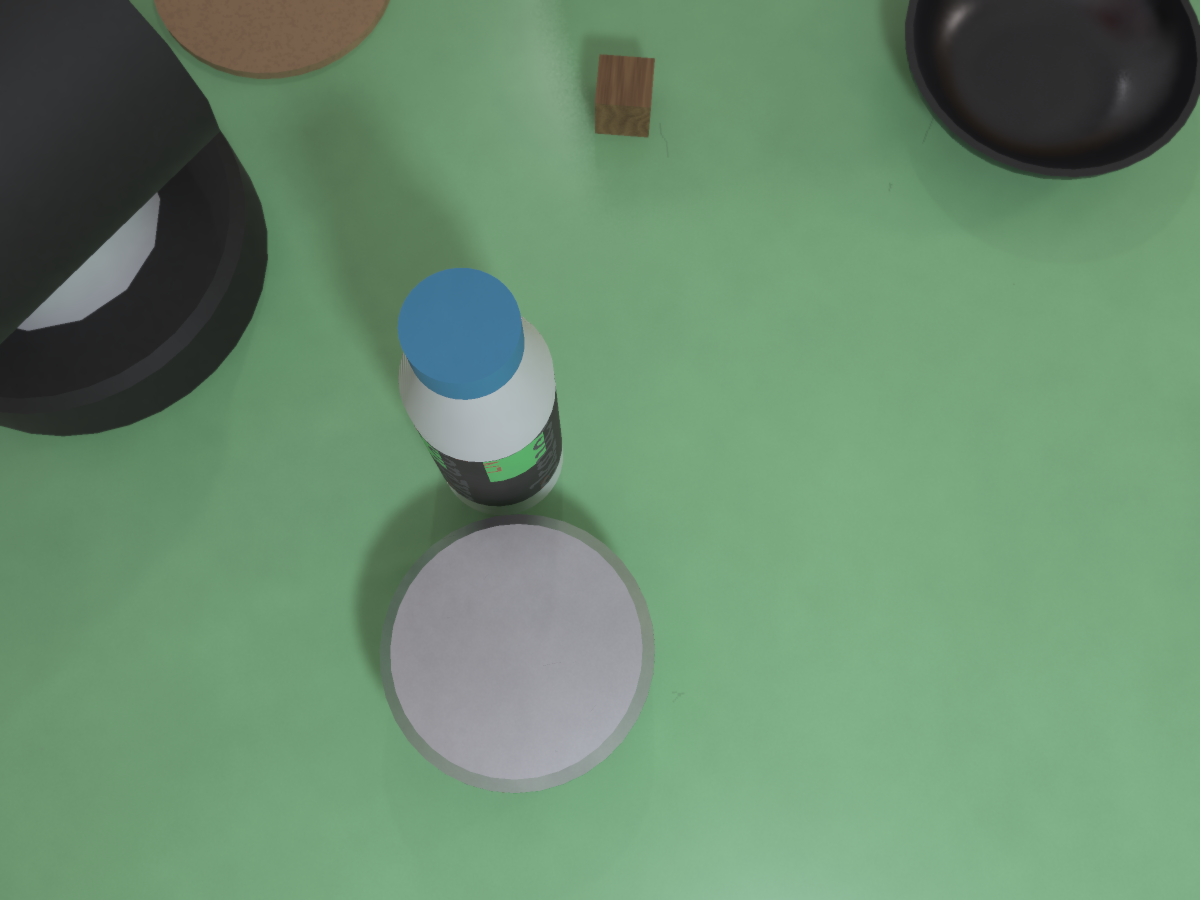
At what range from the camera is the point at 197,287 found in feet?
1.21

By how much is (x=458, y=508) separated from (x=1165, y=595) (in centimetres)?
24.4

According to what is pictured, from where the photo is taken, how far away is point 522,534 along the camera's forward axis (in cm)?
34.7

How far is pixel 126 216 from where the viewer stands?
1.089 ft

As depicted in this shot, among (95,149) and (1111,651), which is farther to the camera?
(1111,651)

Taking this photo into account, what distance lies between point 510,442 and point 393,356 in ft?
0.38

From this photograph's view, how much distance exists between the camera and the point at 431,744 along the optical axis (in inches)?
12.99

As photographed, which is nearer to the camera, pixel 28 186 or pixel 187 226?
pixel 28 186

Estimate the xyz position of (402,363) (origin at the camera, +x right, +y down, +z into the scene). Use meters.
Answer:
(-0.054, -0.023, 0.300)

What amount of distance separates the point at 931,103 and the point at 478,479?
21.4 cm

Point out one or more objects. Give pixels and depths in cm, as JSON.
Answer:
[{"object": "can", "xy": [517, 653], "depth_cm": 33.7}, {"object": "bowl", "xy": [1056, 79], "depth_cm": 42.4}]

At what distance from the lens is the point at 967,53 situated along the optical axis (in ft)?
1.40

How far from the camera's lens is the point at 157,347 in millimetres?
362

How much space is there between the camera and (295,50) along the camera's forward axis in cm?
42.7

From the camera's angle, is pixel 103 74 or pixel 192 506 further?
pixel 192 506

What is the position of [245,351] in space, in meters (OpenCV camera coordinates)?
(-0.128, -0.036, 0.399)

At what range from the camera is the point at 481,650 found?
337mm

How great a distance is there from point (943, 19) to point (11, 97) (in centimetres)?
32.5
